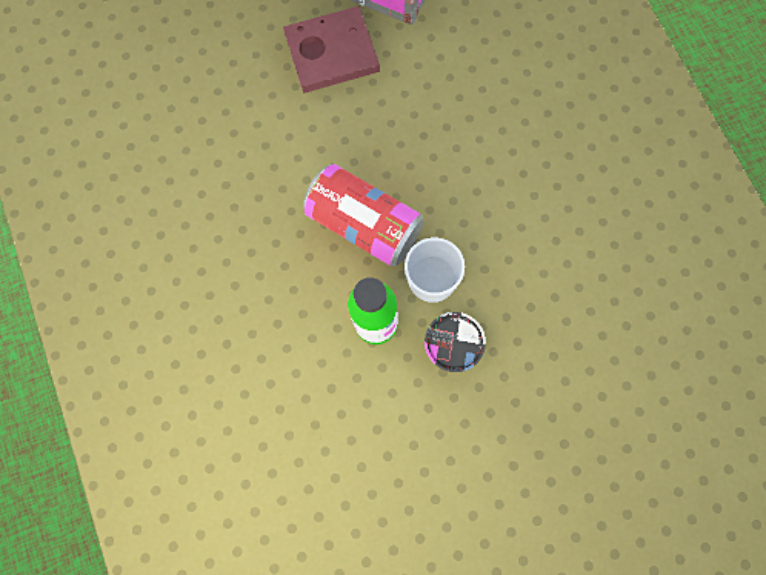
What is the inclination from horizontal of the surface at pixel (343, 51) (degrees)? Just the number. 0
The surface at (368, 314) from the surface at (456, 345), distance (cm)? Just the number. 15.2
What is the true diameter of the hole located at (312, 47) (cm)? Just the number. 3.2
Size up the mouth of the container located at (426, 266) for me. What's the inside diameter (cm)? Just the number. 5.8
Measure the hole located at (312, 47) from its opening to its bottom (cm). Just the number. 1.1
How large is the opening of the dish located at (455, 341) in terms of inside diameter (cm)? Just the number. 6.2
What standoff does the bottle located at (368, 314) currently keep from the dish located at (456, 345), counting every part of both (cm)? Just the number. 3.3
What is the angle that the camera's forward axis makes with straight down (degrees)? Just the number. 14
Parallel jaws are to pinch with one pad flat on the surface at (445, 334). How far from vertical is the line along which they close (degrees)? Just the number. 1
